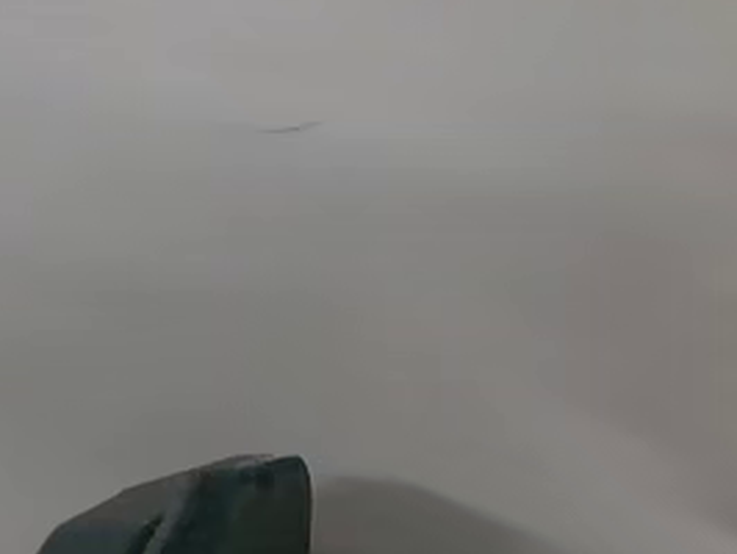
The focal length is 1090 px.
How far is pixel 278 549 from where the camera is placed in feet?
0.286

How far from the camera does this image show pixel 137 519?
76 millimetres

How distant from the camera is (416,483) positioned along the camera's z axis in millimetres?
108

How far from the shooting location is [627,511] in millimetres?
104

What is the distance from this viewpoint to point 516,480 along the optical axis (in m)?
0.108

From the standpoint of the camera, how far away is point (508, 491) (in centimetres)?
10.7

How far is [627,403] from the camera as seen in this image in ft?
0.373

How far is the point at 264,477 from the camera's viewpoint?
8.8cm
